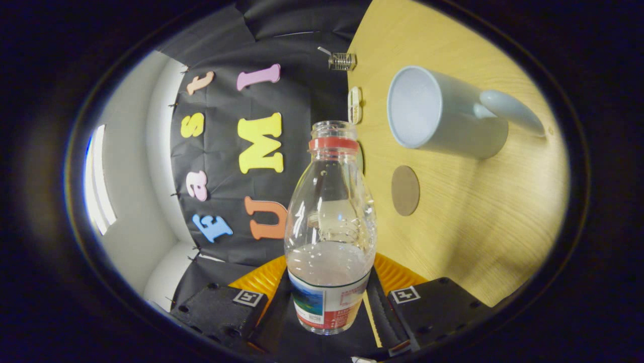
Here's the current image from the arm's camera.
round brown coaster (x, y) = x=405, y=190
depth reading for the surface at x=377, y=77 (inches) = 14.2
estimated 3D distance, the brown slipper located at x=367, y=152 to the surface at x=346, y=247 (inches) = Can't see any brown slipper
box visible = No
black booth wall (x, y) = x=226, y=201
the surface at x=195, y=208 vs the surface at x=431, y=253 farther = surface at x=195, y=208
